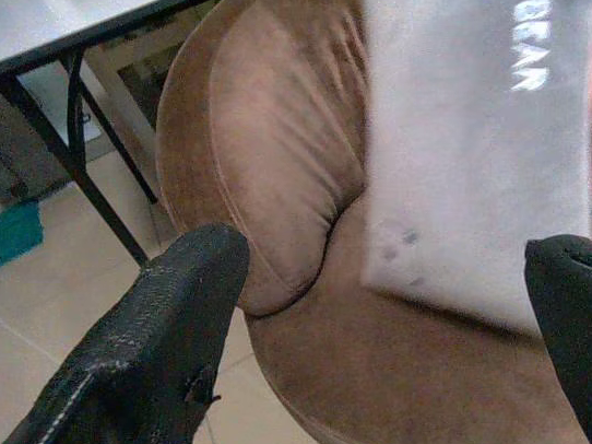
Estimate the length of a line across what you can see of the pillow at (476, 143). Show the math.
Real size ≈ 18.0 cm
Edges: (369, 143), (589, 143)
Size in the image = 589 − 369 = 220 px
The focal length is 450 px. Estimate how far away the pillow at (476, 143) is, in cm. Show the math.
Depth = focal length × real size / size in the image = 450 × 18.0 / 220 = 36.8 cm
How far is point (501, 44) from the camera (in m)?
0.33
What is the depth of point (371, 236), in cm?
43.0
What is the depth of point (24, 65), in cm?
63.5
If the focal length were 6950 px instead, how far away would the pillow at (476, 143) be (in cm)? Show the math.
Depth = focal length × real size / size in the image = 6950 × 18.0 / 220 = 568.6 cm
